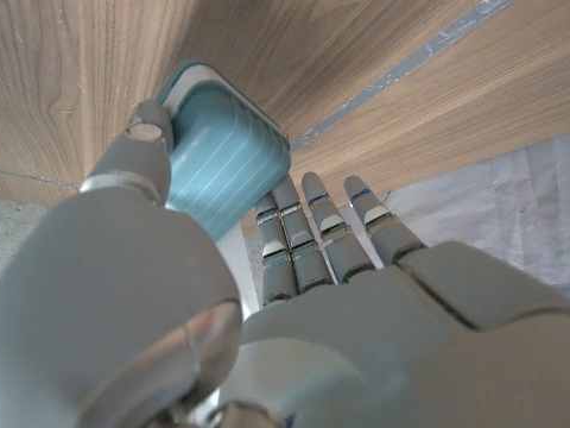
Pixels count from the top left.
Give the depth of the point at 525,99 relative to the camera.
29.4cm.
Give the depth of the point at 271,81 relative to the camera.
27.3cm.
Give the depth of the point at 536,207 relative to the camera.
35.9cm.
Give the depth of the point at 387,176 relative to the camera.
48.4cm.
